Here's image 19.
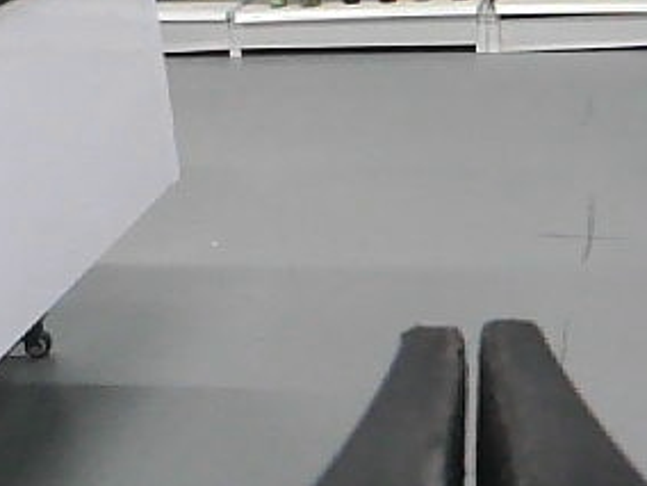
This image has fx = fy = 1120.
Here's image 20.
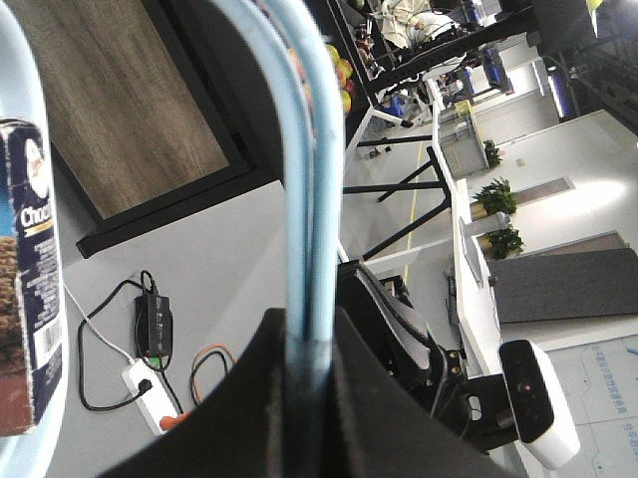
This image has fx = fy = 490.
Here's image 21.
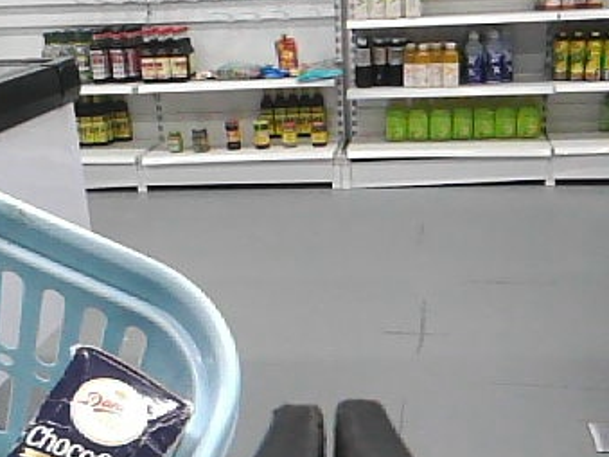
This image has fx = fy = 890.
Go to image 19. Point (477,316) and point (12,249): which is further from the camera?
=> point (477,316)
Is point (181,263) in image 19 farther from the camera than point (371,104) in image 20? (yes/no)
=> yes
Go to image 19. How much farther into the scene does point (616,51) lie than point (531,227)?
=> about 1.20 m
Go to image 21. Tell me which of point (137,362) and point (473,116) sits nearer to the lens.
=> point (137,362)
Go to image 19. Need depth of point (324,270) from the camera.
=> about 2.37 m
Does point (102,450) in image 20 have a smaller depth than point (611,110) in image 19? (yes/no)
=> yes
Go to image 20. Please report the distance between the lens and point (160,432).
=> about 1.35 m
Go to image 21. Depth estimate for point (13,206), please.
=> about 0.31 m
